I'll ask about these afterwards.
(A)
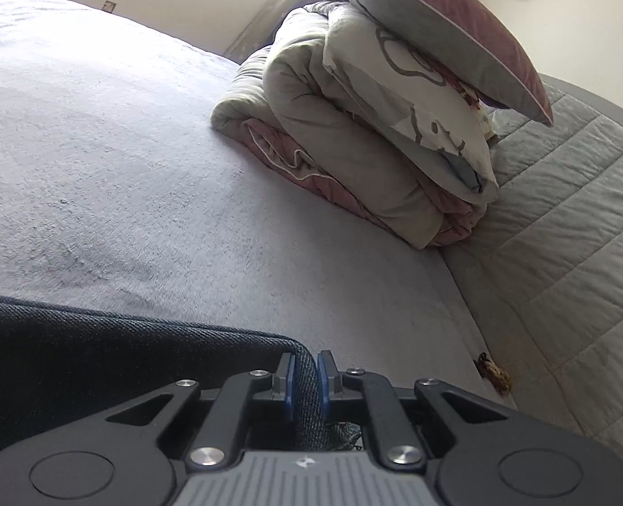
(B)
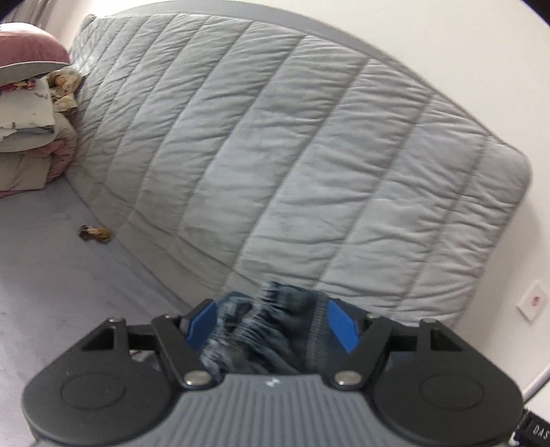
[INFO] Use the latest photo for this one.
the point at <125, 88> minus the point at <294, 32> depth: 4.4 inches
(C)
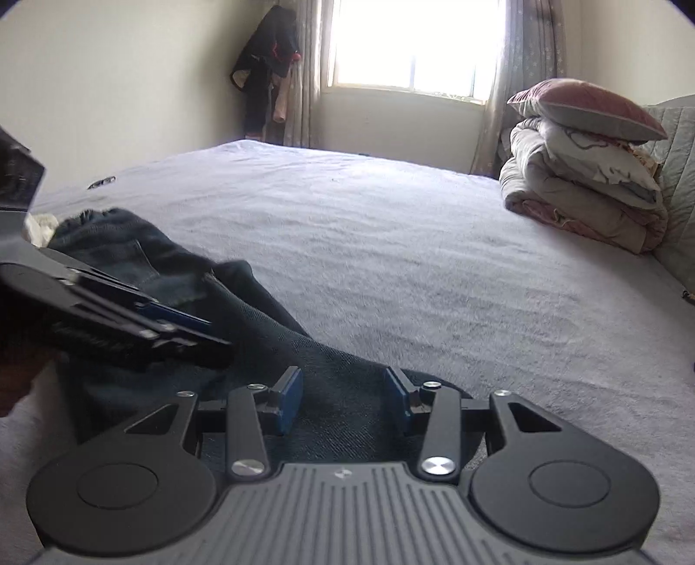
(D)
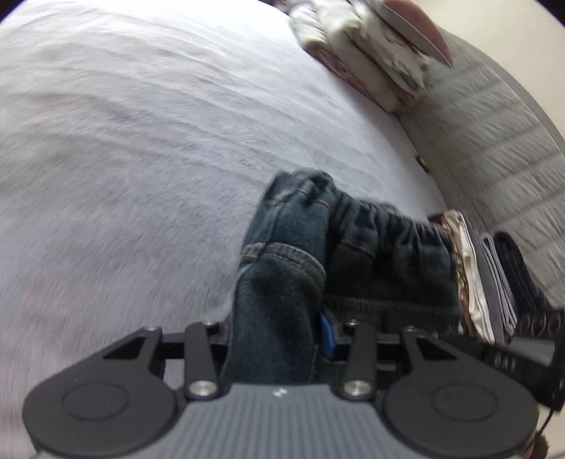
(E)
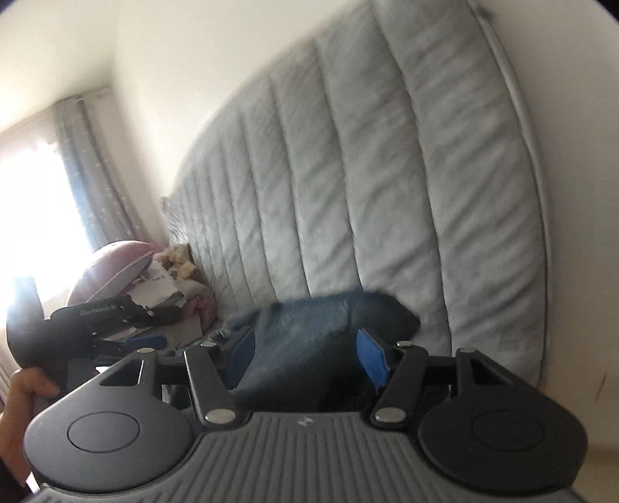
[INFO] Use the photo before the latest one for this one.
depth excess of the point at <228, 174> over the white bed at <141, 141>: 2.0 inches
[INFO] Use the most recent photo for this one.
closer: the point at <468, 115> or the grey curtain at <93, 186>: The point at <468, 115>
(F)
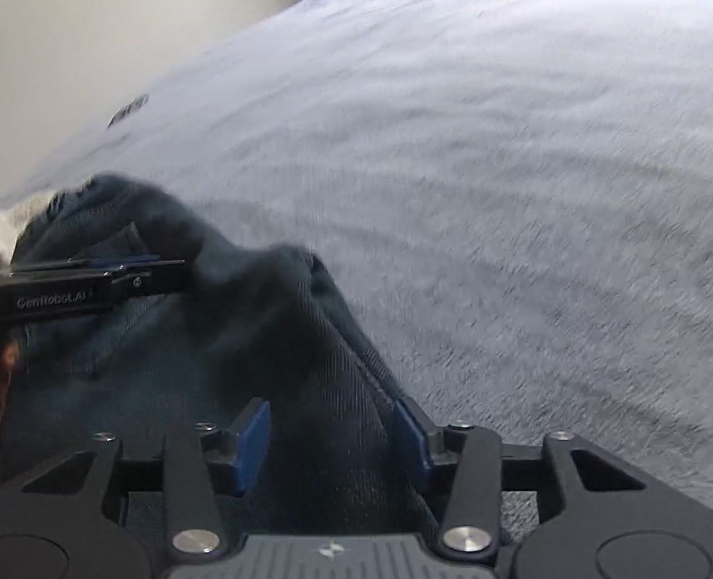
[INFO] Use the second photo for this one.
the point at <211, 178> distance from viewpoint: 18.4 inches
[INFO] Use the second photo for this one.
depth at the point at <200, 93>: 18.4 inches
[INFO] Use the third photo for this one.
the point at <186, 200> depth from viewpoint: 24.8 inches
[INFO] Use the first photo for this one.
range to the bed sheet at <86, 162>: 10.5 inches
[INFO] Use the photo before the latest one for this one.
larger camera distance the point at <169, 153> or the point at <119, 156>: The point at <119, 156>
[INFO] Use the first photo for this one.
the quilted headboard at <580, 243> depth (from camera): 19.2 inches
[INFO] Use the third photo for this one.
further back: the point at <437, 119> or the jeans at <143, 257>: The point at <437, 119>
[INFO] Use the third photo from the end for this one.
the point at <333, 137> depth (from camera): 18.6 inches
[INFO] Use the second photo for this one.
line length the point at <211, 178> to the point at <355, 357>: 17.7 inches
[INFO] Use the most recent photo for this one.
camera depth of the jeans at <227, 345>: 7.9 inches
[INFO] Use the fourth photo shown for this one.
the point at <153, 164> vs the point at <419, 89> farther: The point at <419, 89>
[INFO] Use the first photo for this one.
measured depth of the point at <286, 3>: 59.9 inches
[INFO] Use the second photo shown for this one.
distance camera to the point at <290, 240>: 16.9 inches
